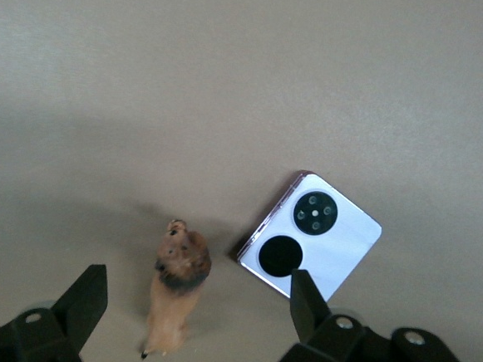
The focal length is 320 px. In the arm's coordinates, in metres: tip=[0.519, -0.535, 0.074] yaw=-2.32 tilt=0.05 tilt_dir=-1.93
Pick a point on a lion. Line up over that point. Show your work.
Lion: pixel (175, 286)
Spot straight below the gripper: (199, 277)
Gap right in the image ≈ -0.014 m
Gap up in the image ≈ -0.006 m
Image right, in the arm's axes = (cos(yaw), sin(yaw)) = (cos(-2.32), sin(-2.32)) = (-0.681, -0.732)
Image up, in the arm's axes = (-sin(yaw), cos(yaw)) = (0.732, -0.681)
Move = gap right × image right + gap up × image up = -0.014 × (-0.681, -0.732) + (-0.006) × (0.732, -0.681) = (0.005, 0.014) m
New position = tip + move = (0.519, -0.535) + (0.005, 0.014) = (0.524, -0.521) m
Length of the move = √(0.005² + 0.014²) = 0.015 m
Already lined up (within 0.02 m)? 0.015 < 0.02, so yes
